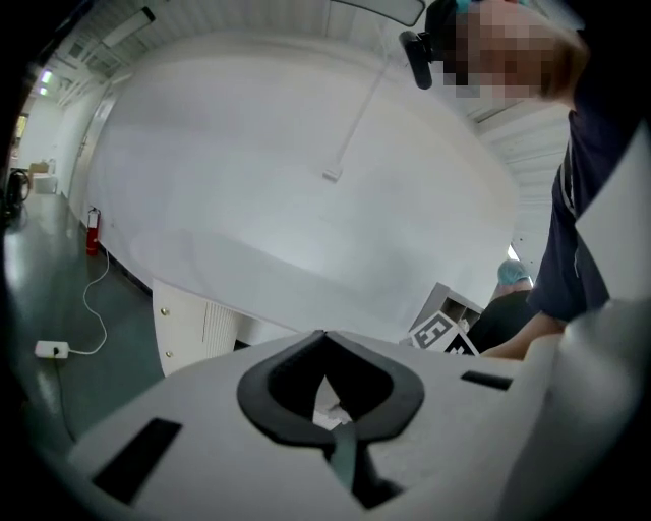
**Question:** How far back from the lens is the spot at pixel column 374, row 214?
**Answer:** Roughly 87.1 centimeters from the viewpoint.

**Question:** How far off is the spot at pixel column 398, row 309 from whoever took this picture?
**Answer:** About 99.8 centimeters from the camera.

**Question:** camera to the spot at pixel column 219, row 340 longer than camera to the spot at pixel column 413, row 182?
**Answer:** No.

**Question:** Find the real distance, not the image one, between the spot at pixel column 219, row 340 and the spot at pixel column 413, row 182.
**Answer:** It's about 133.6 centimeters.

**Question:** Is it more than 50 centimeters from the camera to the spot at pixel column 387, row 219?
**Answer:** Yes.

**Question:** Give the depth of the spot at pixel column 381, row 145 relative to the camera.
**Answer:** 79.5 centimeters from the camera.

